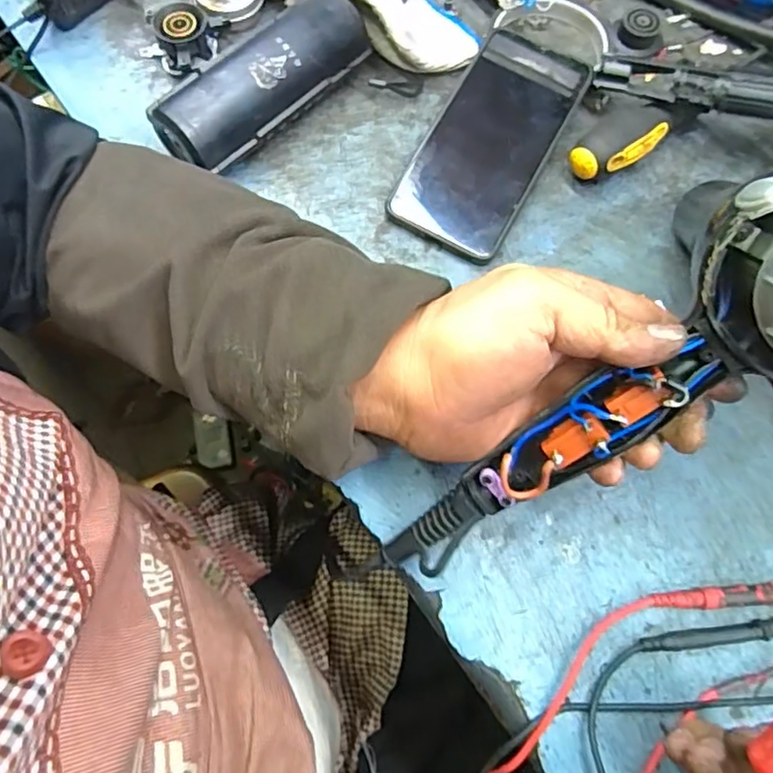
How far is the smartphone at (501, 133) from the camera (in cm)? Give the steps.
Edge pixels: (541, 49), (435, 243)
Real size parallel to the image plane ≈ 14.4 cm
Apparent size = √((541 − 435)² + (243 − 49)²) = 221 px
Focal length ≈ 610 px
Depth = focal length × real size ÷ apparent size = 610 × 14.4 ÷ 221 = 39.7 cm
